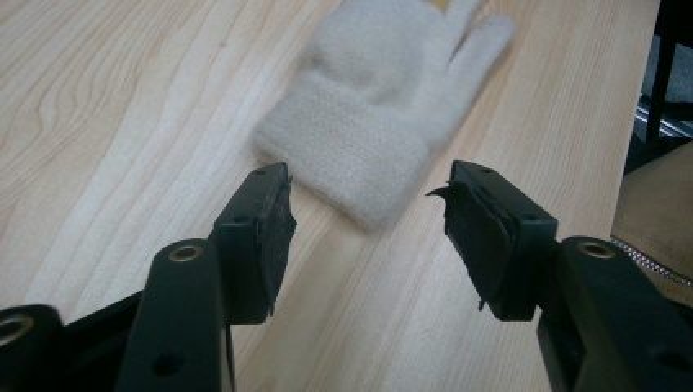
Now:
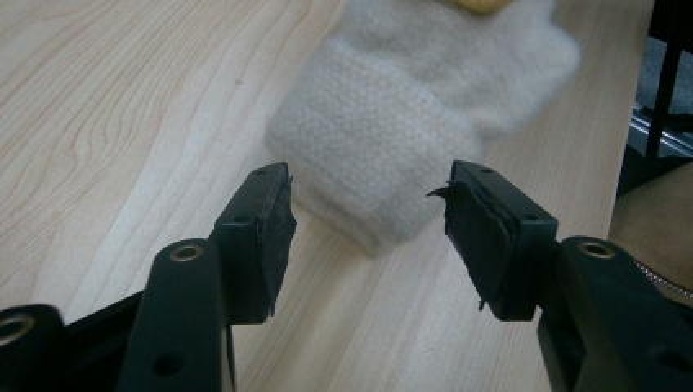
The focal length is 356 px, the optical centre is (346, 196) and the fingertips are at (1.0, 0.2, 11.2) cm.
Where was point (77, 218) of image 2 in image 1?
[42, 187]
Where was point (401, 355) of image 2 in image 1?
[394, 336]
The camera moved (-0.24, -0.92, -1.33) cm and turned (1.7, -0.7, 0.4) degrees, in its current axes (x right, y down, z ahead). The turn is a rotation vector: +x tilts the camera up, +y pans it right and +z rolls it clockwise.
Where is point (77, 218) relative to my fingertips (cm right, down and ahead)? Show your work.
Same point in image 1: (42, 187)
Lens distortion: small
Corrected for the turn = (42, 187) rotated by (-1.7, 0.7, -0.4) degrees = (49, 200)
Disparity in x = 49 − 77 = -28 px
Pixels from centre = 49 − 346 = -297 px
Depth = (focal length × move right − pixels from centre × move ahead) / disparity = (356 × (-0.24) − (-297) × (-1.33)) / (-28) = (-85.44 − 395.01) / (-28) = -480.45 / (-28) = 17.2 cm
Right of the camera ≈ -13.2 cm
Down from the camera ≈ 1.1 cm
Offset = (right, down, depth) − fingertips = (-13.2, 1.1, 17.2) − (1.0, 0.2, 11.2) = (-14.2, 0.9, 6.0) cm
Between the fingers? no
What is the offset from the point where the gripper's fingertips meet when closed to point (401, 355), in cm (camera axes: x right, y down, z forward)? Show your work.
Same point in image 1: (394, 336)
Lens distortion: small
Corrected for the turn = (394, 336) rotated by (-1.7, 0.7, -0.4) degrees = (400, 348)
Disparity in y = 348 − 355 = -7 px, too small to triangulate
Estimated depth ≈ 16.8 cm
Right of the camera = (x − centre x) × depth / focal length = (401 − 346) × 16.8 / 356 = 2.6 cm
Down from the camera = (y − centre y) × depth / focal length = (355 − 196) × 16.8 / 356 = 7.5 cm
Offset = (right, down, depth) − fingertips = (2.6, 7.5, 16.8) − (1.0, 0.2, 11.2) = (1.6, 7.3, 5.6) cm
Between the fingers? no
